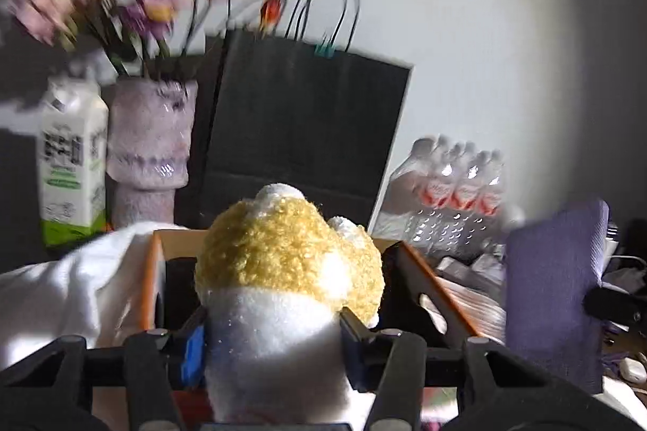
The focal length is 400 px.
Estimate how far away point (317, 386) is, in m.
0.111
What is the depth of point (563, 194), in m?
0.737
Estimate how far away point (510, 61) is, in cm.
60.3
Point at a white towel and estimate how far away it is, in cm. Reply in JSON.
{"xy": [31, 307], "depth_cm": 31.6}
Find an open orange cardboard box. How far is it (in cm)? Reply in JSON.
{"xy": [429, 286], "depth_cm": 43.7}
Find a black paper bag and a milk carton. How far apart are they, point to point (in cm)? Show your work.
Black paper bag: at (301, 126), depth ≈ 53.1 cm
Milk carton: at (73, 164), depth ≈ 45.4 cm
Offset in the image plane ≈ 29.7 cm
Depth offset = 53.1 - 45.4 = 7.7 cm
Total distance = √(offset in the image plane² + depth offset²) = √(29.7² + 7.7²) = 30.7 cm
